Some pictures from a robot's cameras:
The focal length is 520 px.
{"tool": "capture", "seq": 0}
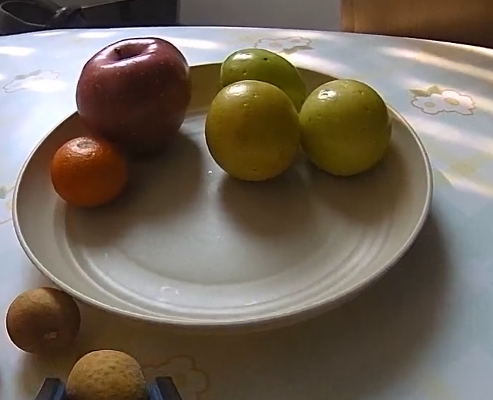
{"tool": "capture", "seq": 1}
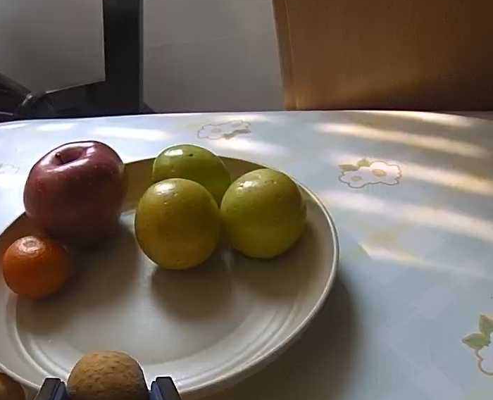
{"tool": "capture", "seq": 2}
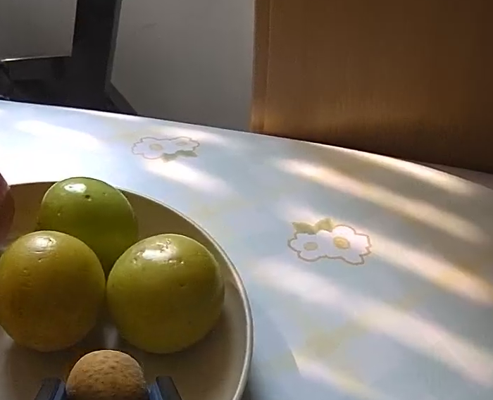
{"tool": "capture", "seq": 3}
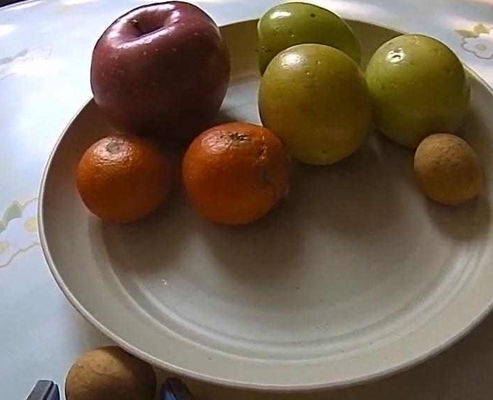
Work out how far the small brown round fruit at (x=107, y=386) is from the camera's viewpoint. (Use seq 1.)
12.9 centimetres.
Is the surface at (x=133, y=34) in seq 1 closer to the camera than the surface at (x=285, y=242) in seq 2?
No.
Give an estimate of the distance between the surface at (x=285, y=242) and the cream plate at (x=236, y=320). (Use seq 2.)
8.8 centimetres.
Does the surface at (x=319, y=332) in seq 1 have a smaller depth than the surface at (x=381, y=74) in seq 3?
No.
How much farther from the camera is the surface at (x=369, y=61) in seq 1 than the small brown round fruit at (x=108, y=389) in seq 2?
34.5 centimetres.
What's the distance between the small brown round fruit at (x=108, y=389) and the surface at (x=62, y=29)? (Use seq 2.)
105.2 centimetres.
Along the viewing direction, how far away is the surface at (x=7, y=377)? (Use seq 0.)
18.7 centimetres.
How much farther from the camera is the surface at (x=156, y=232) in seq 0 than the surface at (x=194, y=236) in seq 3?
3.6 centimetres.
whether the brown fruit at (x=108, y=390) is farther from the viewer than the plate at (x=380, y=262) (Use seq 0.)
No.
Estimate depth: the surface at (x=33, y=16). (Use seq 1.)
108.6 centimetres.
